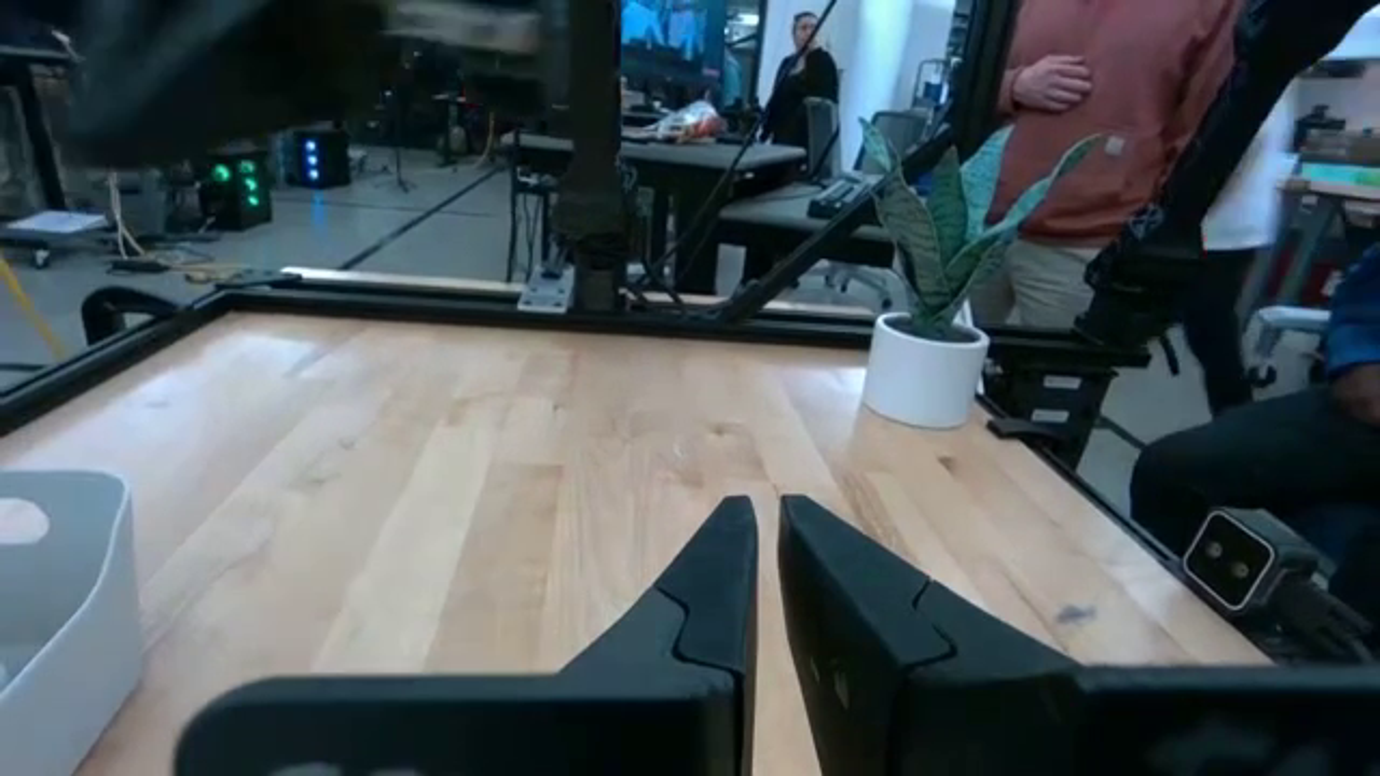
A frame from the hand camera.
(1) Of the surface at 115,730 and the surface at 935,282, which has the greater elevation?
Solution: the surface at 935,282
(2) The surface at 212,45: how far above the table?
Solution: 24.3 cm
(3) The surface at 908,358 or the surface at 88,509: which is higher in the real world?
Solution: the surface at 88,509
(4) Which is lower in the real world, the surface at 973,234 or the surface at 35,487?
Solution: the surface at 35,487
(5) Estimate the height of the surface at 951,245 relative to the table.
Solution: 15.3 cm
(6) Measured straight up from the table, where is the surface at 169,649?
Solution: 0.0 cm
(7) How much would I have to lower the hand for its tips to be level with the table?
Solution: 18.2 cm
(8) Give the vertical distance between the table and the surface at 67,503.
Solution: 8.1 cm
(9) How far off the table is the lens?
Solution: 24.1 cm
